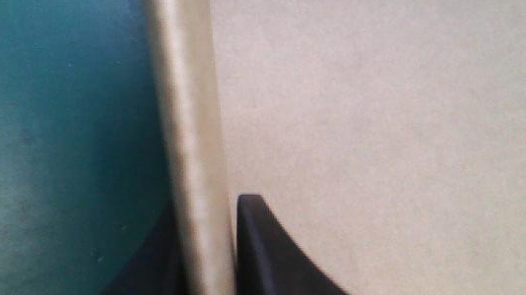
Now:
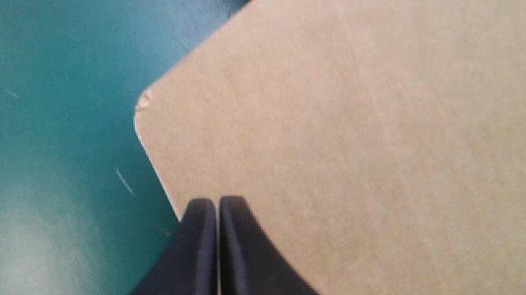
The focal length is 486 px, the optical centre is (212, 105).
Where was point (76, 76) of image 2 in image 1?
out of view
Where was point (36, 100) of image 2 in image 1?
out of view
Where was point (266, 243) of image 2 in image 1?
on the gripper
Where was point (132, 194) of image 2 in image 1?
out of view
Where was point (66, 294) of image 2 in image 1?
out of view
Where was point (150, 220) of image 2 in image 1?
out of view
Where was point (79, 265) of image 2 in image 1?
out of view
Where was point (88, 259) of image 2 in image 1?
out of view
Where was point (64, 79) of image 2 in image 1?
out of view
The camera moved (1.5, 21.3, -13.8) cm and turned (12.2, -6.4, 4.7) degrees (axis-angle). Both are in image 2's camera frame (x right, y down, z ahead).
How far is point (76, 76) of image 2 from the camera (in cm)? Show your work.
Match in image 1: out of view, so can't triangulate
Estimated depth ≈ 28.3 cm
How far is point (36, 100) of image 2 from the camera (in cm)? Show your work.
Match in image 1: out of view, so can't triangulate
Estimated depth ≈ 28.2 cm
